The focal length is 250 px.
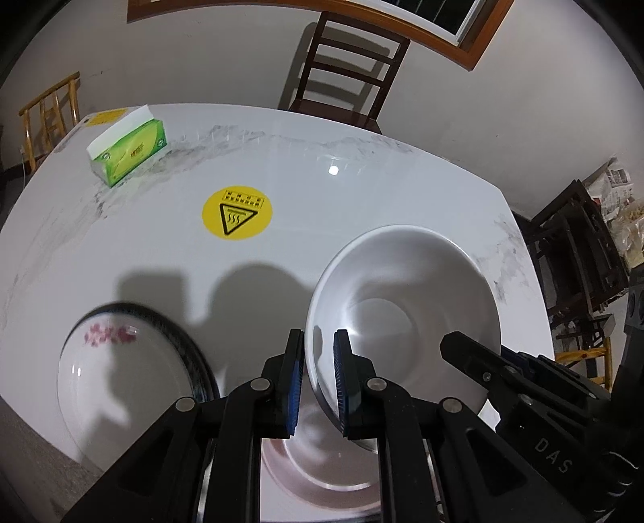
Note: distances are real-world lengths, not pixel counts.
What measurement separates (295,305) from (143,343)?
0.574 ft

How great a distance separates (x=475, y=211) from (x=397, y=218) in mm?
259

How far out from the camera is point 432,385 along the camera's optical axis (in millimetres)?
141

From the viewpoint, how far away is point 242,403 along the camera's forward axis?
0.217 feet

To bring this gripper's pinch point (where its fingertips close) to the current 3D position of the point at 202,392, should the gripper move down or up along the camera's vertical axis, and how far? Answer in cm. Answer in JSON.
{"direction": "down", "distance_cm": 7.5}

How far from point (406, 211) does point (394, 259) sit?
304mm

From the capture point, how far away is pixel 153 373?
0.636 ft

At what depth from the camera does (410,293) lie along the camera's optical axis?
16.0cm

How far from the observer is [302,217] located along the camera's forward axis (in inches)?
13.49

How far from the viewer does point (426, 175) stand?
491 millimetres

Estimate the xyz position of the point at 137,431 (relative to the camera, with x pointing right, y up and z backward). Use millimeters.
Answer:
(-187, -161, -161)

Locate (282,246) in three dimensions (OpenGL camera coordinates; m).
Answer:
(-0.049, 0.035, -0.313)

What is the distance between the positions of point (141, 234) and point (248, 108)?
1.254 ft

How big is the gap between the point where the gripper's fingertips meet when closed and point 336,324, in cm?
2.4

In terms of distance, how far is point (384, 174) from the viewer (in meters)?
0.44

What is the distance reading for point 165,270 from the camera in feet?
0.84

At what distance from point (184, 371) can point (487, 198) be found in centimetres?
74.0

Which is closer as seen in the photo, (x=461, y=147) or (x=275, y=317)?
(x=275, y=317)

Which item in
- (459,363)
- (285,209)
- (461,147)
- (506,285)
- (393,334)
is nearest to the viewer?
(459,363)

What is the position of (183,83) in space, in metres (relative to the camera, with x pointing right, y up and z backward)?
(-0.612, 0.851, -0.730)

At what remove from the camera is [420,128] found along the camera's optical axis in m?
1.02

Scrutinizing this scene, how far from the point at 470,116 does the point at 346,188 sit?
1112mm

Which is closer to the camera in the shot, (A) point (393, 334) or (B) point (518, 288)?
(A) point (393, 334)

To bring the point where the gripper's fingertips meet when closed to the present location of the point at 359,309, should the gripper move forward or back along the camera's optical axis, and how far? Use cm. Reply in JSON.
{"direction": "forward", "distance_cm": 3.0}

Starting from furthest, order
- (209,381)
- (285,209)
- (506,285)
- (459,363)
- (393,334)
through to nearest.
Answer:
1. (506,285)
2. (285,209)
3. (209,381)
4. (393,334)
5. (459,363)

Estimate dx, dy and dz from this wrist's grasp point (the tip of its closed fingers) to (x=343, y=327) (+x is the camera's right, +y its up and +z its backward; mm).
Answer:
(14, 0, -26)

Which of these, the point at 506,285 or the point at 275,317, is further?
the point at 506,285
